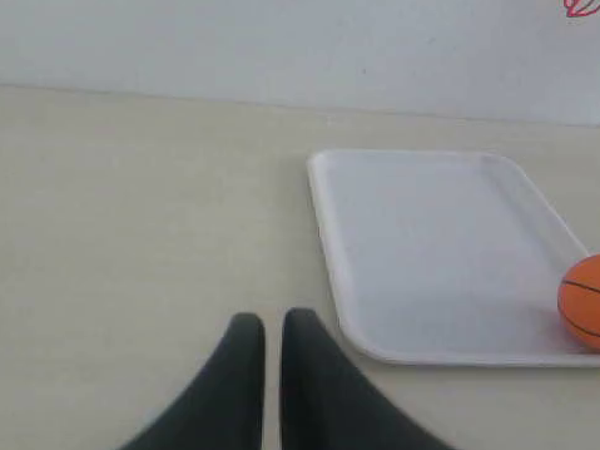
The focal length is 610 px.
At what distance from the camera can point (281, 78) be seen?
2.196ft

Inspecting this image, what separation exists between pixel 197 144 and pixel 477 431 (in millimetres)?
366

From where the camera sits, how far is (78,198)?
489mm

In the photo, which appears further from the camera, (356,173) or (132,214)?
(356,173)

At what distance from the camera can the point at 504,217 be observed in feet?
1.699

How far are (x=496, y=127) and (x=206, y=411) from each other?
64.7cm

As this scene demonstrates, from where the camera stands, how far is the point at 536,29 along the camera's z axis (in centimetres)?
63.4

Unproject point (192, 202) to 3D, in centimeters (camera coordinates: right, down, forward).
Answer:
(-8.8, -1.8, 49.8)

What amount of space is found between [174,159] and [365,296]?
23.5cm

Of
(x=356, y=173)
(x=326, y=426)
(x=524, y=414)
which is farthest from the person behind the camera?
(x=356, y=173)

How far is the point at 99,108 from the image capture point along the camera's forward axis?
0.635 metres

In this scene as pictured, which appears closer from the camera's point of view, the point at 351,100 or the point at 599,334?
the point at 599,334

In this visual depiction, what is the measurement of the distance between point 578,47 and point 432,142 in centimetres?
17.9

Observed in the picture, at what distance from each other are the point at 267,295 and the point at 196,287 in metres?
0.048

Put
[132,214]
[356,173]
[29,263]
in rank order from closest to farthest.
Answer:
[29,263], [132,214], [356,173]

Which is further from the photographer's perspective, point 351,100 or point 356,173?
point 351,100

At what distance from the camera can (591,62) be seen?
0.653 metres

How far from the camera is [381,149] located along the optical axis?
598 mm

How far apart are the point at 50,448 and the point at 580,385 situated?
0.294 meters

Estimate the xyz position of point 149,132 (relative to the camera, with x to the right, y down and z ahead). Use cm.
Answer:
(-14.8, -9.1, 60.0)

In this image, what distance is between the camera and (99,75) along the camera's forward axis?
26.26 inches

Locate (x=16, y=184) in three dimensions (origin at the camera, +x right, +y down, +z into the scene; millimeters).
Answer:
(-231, -33, 497)

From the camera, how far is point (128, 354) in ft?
1.171
